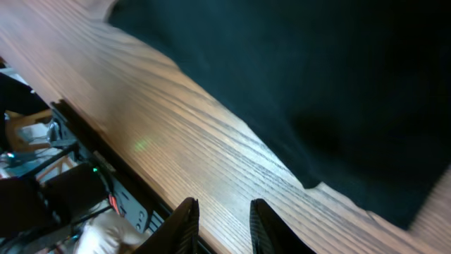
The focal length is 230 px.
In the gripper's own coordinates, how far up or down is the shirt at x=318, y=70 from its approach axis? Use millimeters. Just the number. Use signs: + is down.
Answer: -44
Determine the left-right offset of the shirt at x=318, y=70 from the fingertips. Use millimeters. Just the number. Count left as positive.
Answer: -58
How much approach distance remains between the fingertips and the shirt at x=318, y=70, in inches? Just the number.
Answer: 2.7
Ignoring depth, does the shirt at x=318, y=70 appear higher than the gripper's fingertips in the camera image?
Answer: yes
